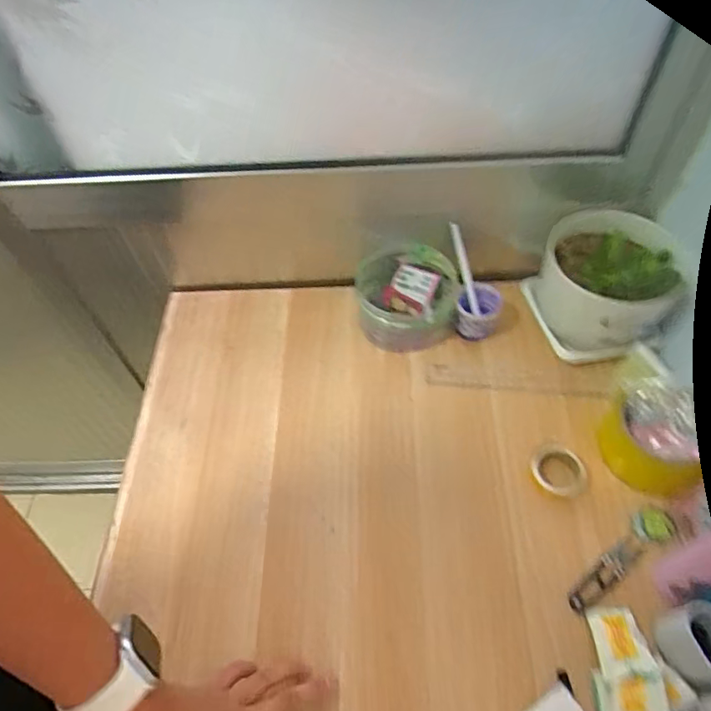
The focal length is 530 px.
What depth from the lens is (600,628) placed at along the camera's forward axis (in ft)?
1.492

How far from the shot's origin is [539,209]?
2.049 ft

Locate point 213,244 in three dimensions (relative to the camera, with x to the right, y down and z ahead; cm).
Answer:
(-17.5, -13.6, 65.3)

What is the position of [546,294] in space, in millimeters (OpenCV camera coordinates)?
(225, -71, 627)

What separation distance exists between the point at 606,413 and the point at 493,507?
0.539ft

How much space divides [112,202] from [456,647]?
0.572m

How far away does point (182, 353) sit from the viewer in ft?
2.182

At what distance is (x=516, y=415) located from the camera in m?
0.581

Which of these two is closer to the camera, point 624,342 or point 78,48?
point 78,48

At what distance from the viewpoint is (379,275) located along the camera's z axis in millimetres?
680

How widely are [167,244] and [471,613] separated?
52.4 cm

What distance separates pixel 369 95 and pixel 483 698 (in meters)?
0.588

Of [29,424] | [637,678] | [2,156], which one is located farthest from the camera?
[29,424]

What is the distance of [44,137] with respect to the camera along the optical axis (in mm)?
534

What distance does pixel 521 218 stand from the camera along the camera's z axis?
63.6 centimetres

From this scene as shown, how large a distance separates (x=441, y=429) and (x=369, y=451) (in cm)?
8.3

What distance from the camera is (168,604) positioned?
1.623 ft

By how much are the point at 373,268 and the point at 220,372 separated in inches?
8.99

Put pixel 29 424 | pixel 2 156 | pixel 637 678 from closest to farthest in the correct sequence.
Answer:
pixel 637 678 < pixel 2 156 < pixel 29 424

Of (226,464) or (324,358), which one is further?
(324,358)

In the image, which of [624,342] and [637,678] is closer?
[637,678]

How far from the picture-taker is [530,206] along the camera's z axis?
24.48 inches

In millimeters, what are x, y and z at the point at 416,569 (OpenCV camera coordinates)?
(57, 200, 496)
